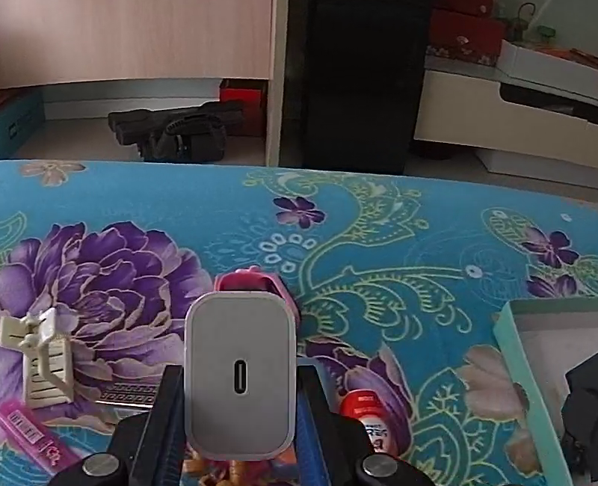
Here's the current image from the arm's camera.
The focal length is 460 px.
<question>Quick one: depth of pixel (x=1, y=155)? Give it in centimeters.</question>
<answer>128.6 centimeters</answer>
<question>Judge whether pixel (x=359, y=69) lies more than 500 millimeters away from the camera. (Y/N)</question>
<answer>Y</answer>
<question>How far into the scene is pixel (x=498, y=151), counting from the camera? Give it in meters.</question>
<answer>1.463 meters</answer>
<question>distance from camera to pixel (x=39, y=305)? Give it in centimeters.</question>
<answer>28.3 centimeters</answer>
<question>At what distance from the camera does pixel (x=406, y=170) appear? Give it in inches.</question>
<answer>56.7 inches</answer>
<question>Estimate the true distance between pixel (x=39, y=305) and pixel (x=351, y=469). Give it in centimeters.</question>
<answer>28.1 centimeters</answer>
